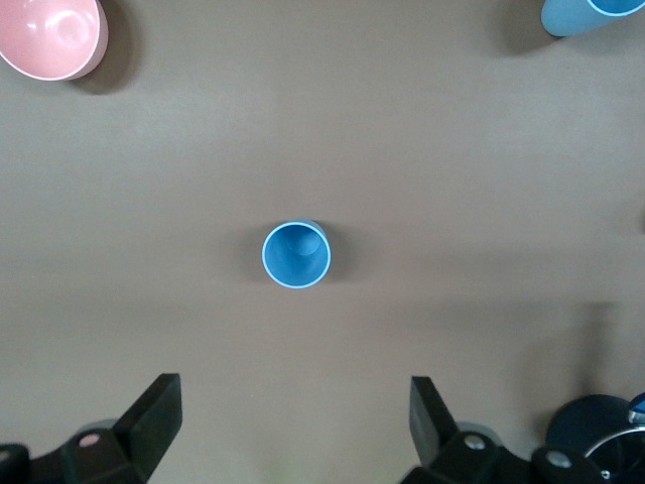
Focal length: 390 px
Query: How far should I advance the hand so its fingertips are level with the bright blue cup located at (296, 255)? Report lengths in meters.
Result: 0.392 meters.
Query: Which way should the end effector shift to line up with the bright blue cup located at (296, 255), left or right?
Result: Left.
